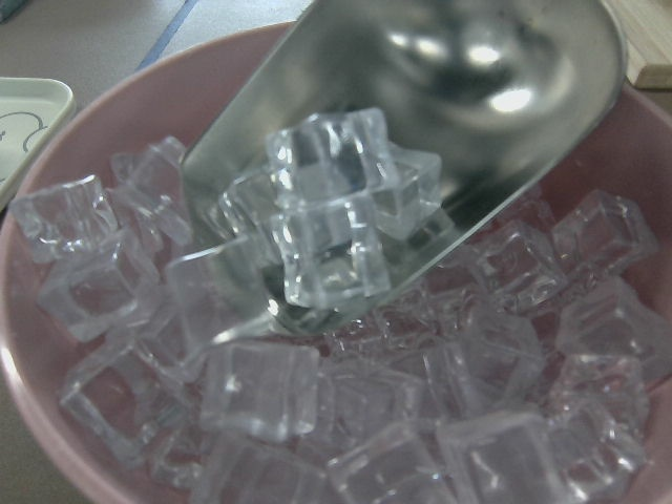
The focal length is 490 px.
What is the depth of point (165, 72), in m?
0.189
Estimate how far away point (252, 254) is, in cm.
12.7
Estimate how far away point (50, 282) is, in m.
0.135
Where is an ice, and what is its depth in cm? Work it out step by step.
Location: (80, 230)
Edge pixels: (24, 235), (108, 204)
Apparent size = √((108 − 24)² + (235 − 204)²) = 90 px
Physical size ≈ 2.6 cm
Depth = focal length × physical size ÷ apparent size = 490 × 2.6 ÷ 90 = 14.2 cm
